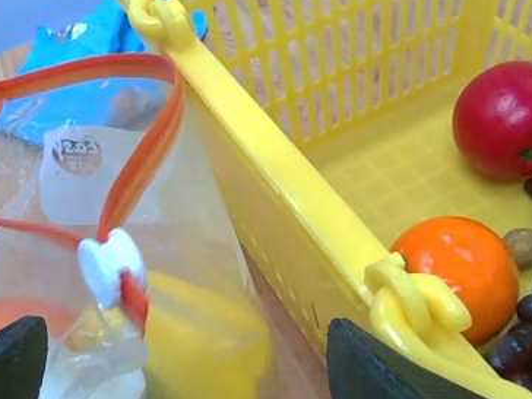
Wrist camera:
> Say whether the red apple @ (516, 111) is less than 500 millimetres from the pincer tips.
Yes
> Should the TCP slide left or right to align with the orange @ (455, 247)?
right
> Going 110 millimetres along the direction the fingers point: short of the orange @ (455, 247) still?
Yes
